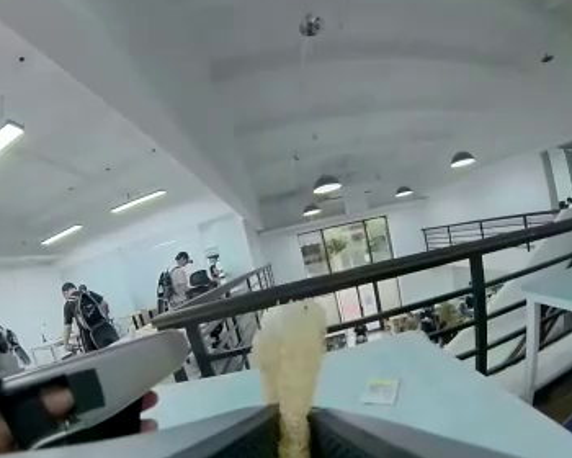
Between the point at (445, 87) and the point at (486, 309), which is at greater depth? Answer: the point at (445, 87)
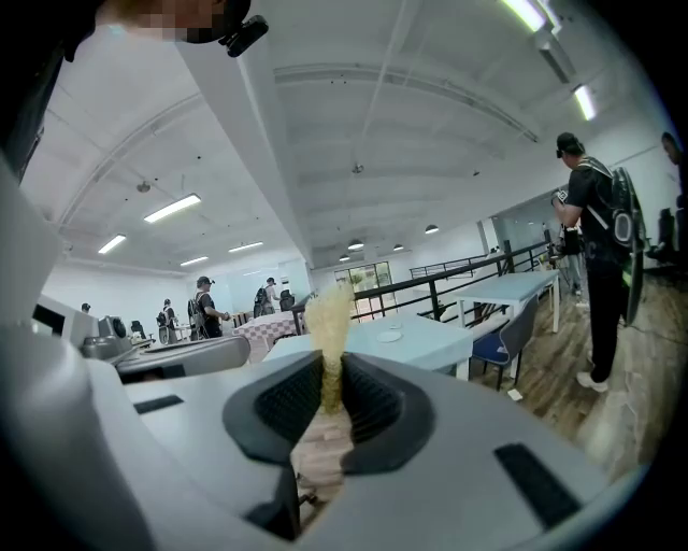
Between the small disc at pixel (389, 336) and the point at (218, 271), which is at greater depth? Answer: the point at (218, 271)
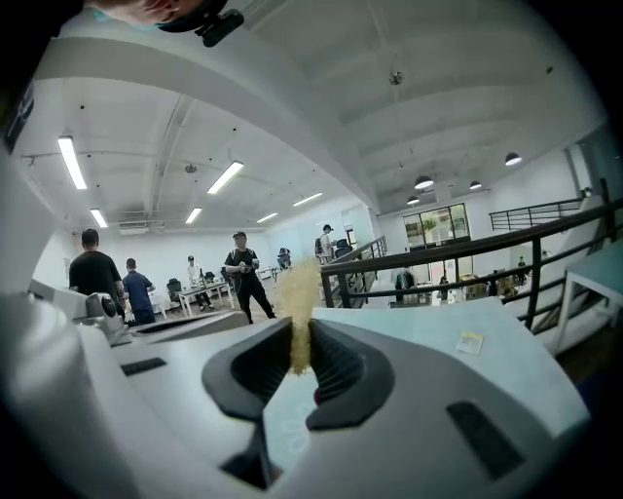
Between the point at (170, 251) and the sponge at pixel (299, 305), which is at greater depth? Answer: the point at (170, 251)
